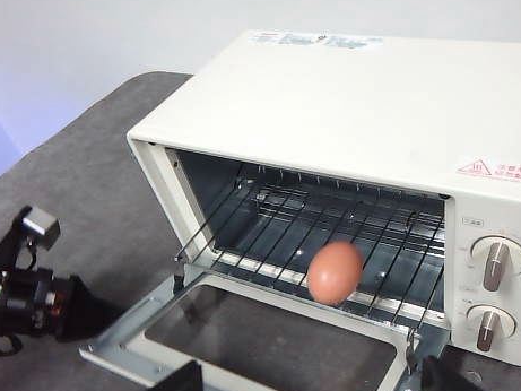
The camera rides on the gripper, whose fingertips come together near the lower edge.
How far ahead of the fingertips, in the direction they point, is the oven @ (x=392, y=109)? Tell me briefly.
The oven @ (x=392, y=109) is 310 mm ahead.
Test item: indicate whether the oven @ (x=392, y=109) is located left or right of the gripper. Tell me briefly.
Right, no doubt.
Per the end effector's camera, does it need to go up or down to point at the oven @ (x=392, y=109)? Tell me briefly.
Go up to aim at the oven @ (x=392, y=109).
